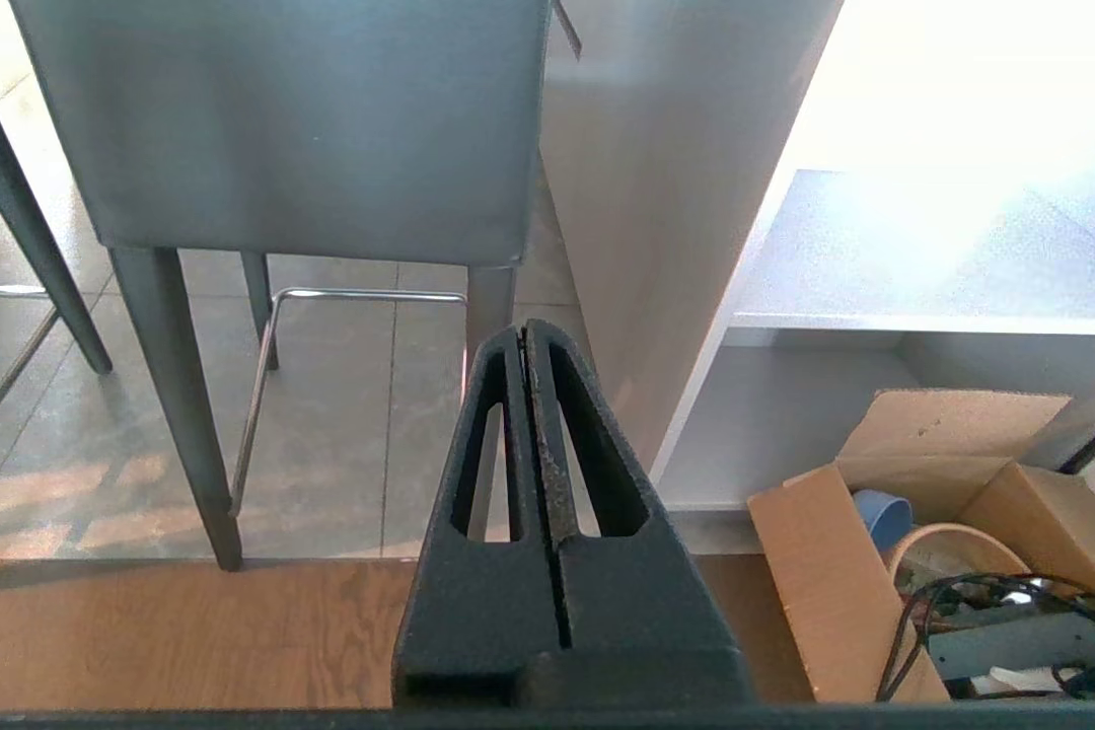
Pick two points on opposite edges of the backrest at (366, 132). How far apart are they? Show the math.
Real size ≈ 36.9 cm
Edge pixels: (58, 132), (537, 132)
Size in pixels = 537 - 58 = 479 px
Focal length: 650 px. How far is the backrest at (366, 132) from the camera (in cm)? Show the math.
Distance = focal length * real size / size in pixels = 650 * 36.9 / 479 = 50.1 cm
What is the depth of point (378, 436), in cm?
111.2
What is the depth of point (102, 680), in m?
0.803
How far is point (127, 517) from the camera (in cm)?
96.5
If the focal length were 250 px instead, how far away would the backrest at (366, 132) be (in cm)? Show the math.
Distance = focal length * real size / size in pixels = 250 * 36.9 / 479 = 19.3 cm
